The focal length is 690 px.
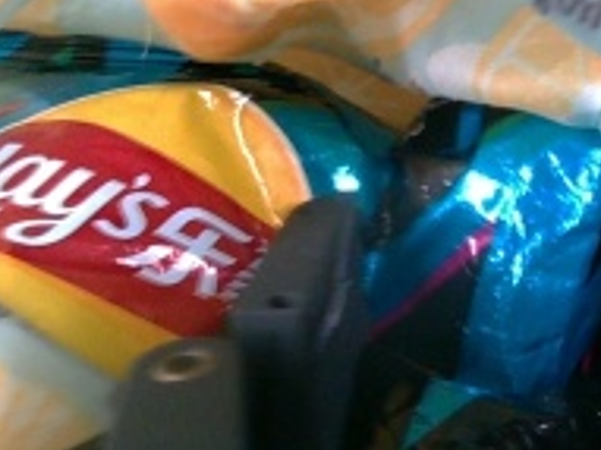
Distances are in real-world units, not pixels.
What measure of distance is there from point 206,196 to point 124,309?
0.055ft

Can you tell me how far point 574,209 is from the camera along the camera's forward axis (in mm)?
83

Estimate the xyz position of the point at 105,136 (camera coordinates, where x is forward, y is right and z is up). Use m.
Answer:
(0.096, -0.025, 0.012)

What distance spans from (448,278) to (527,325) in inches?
0.53

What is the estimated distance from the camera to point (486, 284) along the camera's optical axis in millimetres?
97

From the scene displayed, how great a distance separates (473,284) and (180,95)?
0.049m

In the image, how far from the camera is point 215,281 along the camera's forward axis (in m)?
0.088

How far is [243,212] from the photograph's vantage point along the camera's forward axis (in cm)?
9.1

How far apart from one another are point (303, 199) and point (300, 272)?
0.78 inches

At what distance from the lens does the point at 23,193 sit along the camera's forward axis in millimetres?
100

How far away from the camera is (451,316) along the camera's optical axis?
0.100 m

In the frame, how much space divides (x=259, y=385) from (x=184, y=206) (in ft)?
0.098

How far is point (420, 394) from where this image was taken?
0.341 feet

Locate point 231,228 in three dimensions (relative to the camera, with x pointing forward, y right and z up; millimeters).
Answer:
(90, -8, 0)

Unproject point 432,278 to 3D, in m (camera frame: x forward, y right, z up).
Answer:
(0.098, 0.019, -0.008)

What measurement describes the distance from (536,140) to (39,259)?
0.067 m

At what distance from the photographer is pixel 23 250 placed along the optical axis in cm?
9.7

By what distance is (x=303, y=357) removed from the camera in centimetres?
6.8
